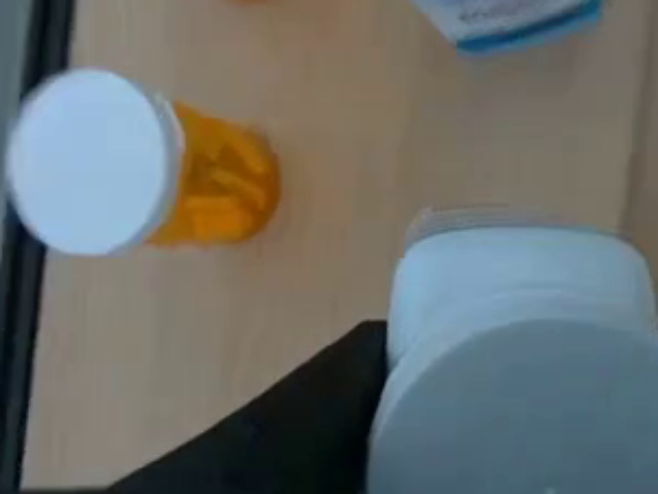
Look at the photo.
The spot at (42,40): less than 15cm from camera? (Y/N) N.
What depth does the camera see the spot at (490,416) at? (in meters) 0.071m.
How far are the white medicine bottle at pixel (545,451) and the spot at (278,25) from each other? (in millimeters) 197mm.
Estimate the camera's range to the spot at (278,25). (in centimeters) 23.9cm.
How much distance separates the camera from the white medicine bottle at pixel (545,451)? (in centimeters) 7.0cm.
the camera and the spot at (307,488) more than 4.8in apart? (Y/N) N.
